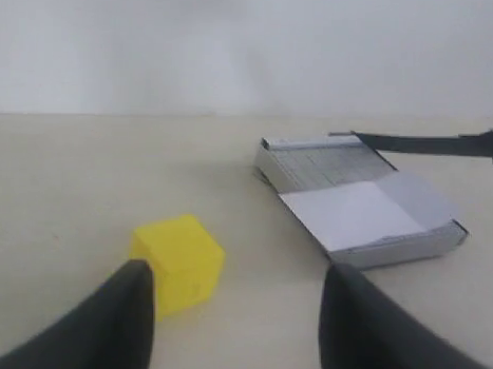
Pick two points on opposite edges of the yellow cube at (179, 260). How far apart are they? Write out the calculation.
True size ≈ 8.4 cm
Endpoints: (161, 220), (198, 303)
Size in the image = √((198 - 161)² + (303 - 220)²) = 91 px
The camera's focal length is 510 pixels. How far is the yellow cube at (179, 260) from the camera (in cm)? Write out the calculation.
Distance = focal length × true size / size in the image = 510 × 8.4 / 91 = 47.1 cm
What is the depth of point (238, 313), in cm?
47.9
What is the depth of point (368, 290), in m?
0.101
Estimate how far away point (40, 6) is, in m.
0.611
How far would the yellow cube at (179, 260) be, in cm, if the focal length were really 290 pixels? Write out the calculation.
Distance = focal length × true size / size in the image = 290 × 8.4 / 91 = 26.8 cm
